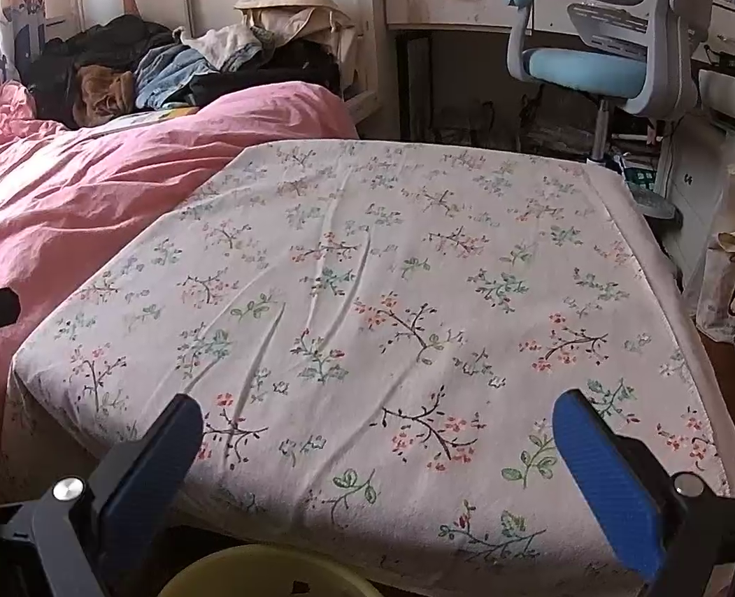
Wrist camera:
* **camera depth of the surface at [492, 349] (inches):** 10.2
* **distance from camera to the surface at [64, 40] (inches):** 47.2
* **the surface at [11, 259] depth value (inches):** 13.5
